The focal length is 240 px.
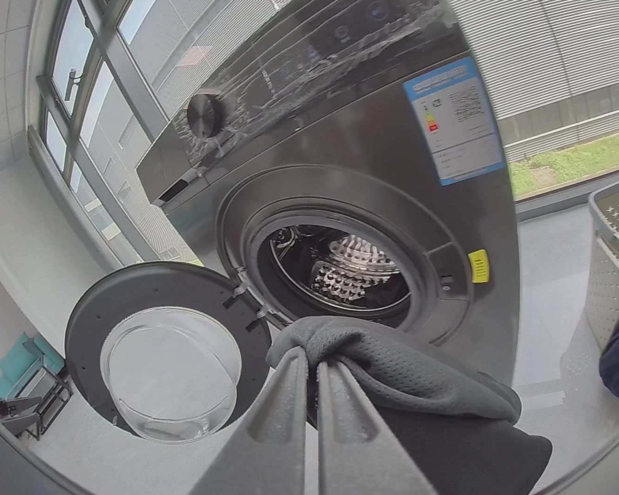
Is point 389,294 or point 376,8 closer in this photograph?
point 376,8

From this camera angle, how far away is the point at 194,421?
1.394 feet

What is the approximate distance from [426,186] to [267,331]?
18.00 inches

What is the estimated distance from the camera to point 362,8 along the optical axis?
14.4 centimetres

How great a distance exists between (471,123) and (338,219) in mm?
188

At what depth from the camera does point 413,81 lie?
0.573 ft

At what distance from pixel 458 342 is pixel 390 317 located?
0.140 meters

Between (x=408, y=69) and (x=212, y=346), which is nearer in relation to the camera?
(x=408, y=69)

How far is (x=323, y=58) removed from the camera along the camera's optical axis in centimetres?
18.2

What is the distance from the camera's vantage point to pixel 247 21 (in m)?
0.761

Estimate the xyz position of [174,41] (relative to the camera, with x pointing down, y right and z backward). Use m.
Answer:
(-1.089, -0.729, -0.912)

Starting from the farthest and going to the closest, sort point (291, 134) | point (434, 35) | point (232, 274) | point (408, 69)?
point (232, 274) > point (291, 134) > point (408, 69) > point (434, 35)

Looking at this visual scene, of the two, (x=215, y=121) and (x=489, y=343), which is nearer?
(x=215, y=121)

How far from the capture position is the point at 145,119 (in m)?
1.136

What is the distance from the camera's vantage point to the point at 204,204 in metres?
0.397

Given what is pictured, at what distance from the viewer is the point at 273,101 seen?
226mm

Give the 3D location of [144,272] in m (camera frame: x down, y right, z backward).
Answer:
(0.052, -0.305, -0.399)

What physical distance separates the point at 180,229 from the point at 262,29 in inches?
16.46

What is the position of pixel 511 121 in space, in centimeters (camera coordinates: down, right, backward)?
(-45.8, 78.2, -68.3)

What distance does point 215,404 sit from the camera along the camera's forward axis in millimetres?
444

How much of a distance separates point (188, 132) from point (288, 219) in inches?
7.82

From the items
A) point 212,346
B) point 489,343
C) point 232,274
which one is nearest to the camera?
point 489,343

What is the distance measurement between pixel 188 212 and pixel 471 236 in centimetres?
45.9
